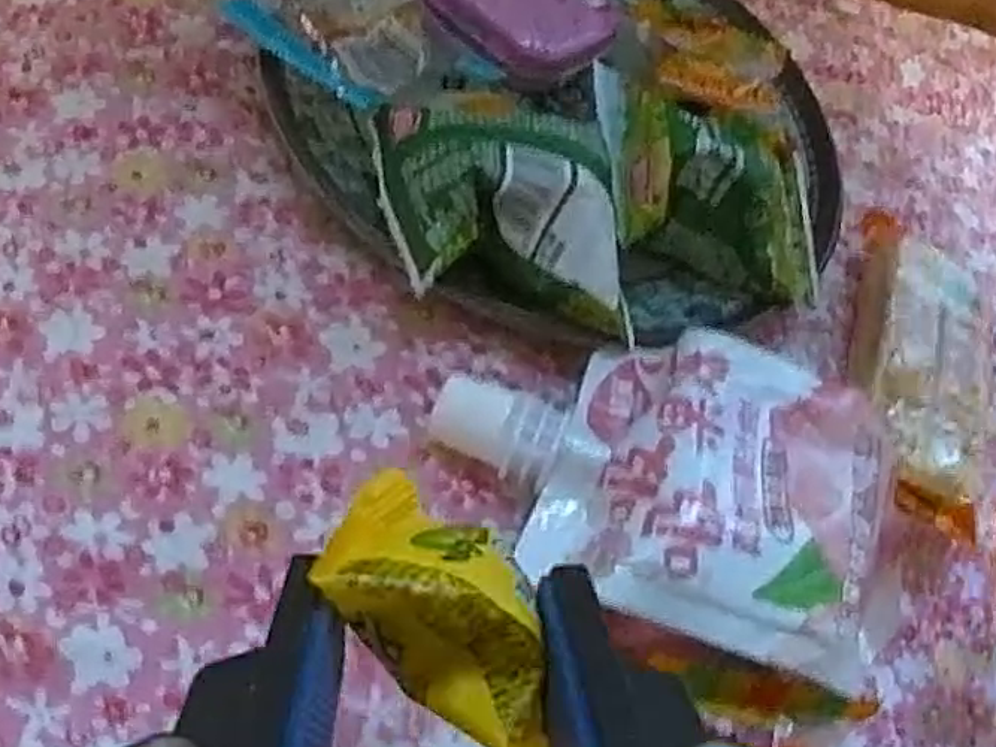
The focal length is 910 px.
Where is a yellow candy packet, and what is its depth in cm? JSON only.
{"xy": [438, 602], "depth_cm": 10.8}
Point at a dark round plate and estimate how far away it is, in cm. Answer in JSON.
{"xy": [330, 144], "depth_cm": 22.6}
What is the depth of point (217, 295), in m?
0.20
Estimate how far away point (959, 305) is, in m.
0.24
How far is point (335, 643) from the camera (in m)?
0.11
